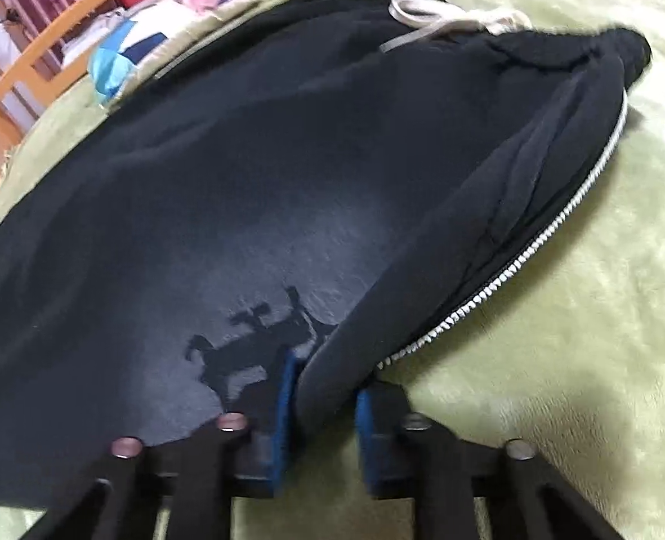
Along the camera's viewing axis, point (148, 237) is 0.171 m out.
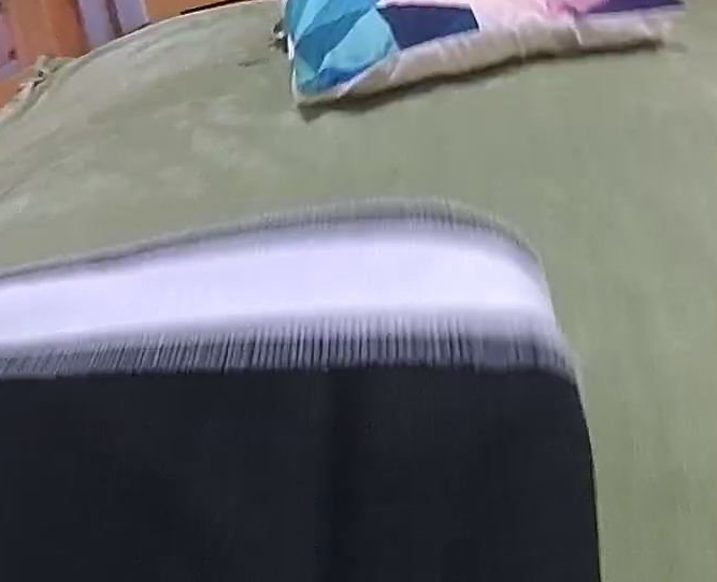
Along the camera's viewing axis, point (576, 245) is 0.294 m out.
